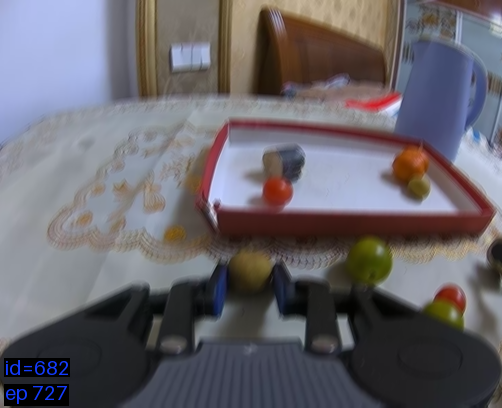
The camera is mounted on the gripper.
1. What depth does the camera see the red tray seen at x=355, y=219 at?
approx. 18.8 cm
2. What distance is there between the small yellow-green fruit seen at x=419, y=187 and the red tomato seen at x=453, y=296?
approx. 16.0 cm
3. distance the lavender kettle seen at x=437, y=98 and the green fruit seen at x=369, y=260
approx. 39.8 cm
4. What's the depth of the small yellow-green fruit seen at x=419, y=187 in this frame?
approx. 25.7 cm
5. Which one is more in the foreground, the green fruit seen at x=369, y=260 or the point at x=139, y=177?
the green fruit seen at x=369, y=260
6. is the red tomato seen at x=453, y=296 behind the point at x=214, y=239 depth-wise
no
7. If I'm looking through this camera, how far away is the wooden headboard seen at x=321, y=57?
approx. 134.2 cm
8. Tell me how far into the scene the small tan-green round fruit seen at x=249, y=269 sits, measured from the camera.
approx. 14.1 cm
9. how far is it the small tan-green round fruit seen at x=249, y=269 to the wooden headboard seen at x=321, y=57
approx. 157.5 cm
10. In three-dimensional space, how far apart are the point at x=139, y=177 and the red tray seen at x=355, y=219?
approx. 23.2 cm
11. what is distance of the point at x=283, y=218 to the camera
approx. 18.5 cm
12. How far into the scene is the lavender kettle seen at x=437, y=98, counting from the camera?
approx. 35.2 cm
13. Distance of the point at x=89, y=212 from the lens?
approx. 22.0 cm
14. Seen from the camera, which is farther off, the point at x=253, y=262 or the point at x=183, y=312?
the point at x=253, y=262
